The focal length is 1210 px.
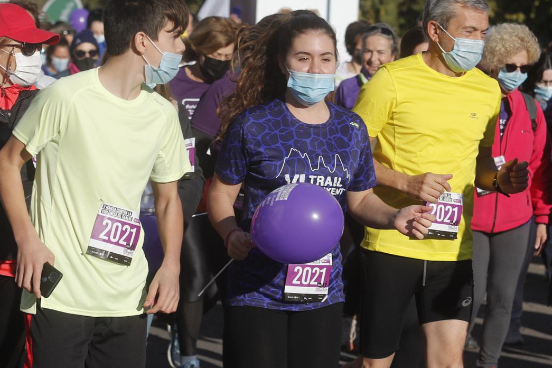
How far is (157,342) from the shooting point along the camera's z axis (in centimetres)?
815

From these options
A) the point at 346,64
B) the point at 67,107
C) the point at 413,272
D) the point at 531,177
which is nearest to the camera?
the point at 67,107

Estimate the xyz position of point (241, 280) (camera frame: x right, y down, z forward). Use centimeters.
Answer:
(-12, 33, 423)

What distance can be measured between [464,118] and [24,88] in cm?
178

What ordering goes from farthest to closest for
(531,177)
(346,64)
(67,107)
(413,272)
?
(346,64), (531,177), (413,272), (67,107)

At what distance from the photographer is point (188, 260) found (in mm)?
6744

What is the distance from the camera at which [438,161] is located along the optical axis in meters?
4.80

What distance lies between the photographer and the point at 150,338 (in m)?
8.28

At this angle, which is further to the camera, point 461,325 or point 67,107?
point 461,325

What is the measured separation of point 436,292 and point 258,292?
3.09ft

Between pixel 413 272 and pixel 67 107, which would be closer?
pixel 67 107

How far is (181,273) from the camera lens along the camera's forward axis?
6840mm

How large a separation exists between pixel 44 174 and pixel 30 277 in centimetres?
34

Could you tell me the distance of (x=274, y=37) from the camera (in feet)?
14.6

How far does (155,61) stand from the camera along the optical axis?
3.96 metres

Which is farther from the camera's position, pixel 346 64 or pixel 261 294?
pixel 346 64

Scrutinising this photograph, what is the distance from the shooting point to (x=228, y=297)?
4269mm

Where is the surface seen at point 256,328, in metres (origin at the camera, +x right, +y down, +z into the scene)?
(-0.07, 0.49, 4.15)

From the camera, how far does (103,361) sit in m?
3.96

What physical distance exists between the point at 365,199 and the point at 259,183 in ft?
1.38

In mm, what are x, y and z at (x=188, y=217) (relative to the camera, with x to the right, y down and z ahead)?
(-427, 164, 5954)

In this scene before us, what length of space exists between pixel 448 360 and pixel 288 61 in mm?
1388

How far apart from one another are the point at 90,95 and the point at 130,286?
637 millimetres
